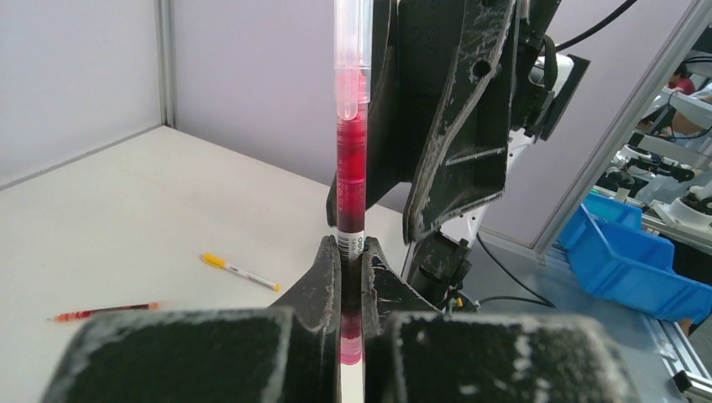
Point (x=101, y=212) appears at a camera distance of 63.7 cm.
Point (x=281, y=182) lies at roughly 85.5 cm from the camera.
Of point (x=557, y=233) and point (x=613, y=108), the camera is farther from point (x=557, y=233).
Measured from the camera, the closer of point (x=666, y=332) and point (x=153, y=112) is point (x=666, y=332).
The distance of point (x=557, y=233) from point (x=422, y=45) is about 78.9 cm.
